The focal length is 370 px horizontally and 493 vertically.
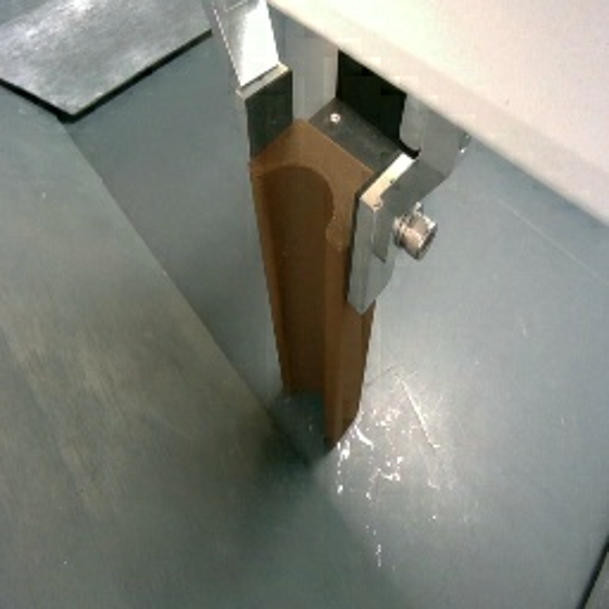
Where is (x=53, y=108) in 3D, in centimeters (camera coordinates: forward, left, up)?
(37.1, 24.6, 14.9)

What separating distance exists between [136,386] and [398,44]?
17.7cm

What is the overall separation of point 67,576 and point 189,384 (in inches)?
3.97

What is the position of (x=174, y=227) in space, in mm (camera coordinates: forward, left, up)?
(321, 106, 50)

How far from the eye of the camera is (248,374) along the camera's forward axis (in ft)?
0.871

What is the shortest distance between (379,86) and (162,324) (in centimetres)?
24.1

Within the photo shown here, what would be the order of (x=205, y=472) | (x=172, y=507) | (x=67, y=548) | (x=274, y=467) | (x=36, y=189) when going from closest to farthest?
(x=67, y=548), (x=172, y=507), (x=205, y=472), (x=274, y=467), (x=36, y=189)

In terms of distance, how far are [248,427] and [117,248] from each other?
0.144 m

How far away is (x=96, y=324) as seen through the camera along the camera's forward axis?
8.29 inches

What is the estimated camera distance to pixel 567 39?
2.39 inches

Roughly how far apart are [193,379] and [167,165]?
0.194 m

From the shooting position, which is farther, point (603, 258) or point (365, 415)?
point (603, 258)

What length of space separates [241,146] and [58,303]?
0.208 meters

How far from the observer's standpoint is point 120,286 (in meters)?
0.245

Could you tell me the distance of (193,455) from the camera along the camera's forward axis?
188mm

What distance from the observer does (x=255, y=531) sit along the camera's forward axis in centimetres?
17.8

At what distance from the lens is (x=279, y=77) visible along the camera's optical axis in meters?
0.129

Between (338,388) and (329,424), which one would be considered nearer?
(338,388)

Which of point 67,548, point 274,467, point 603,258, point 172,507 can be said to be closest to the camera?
point 67,548

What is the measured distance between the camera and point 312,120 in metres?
0.361

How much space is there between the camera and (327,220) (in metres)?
0.140

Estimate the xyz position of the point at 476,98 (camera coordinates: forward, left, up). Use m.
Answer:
(0.069, -0.033, 0.029)

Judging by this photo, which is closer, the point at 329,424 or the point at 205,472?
the point at 205,472
